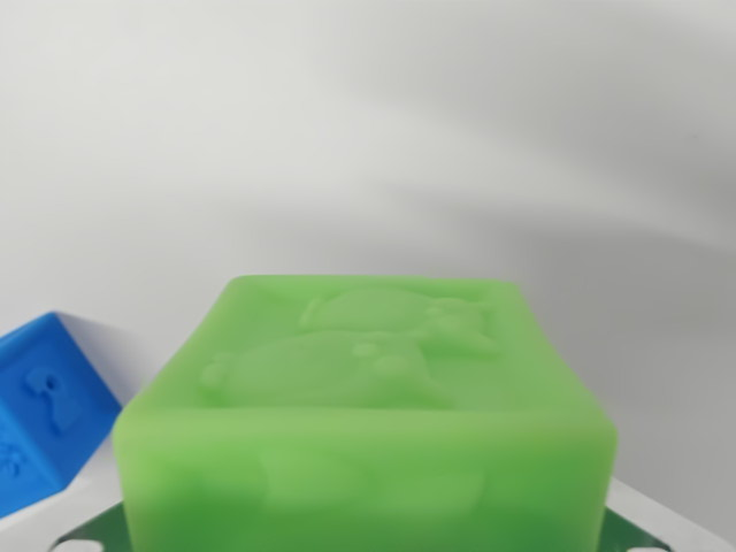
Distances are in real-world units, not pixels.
What distance is there between point (9, 313) and point (363, 128)?
0.165 metres
Straight-line distance, point (51, 50) to point (315, 156)?
0.102 metres
Find the depth of point (83, 59).
0.214 metres
How far into the scene is point (9, 313), counting from the camera?
0.243 metres
Depth reading at point (363, 128)?
0.220 metres
Give me the depth of point (315, 156).
0.224 metres
What is the distance between the camera and point (83, 104)?
0.219 metres
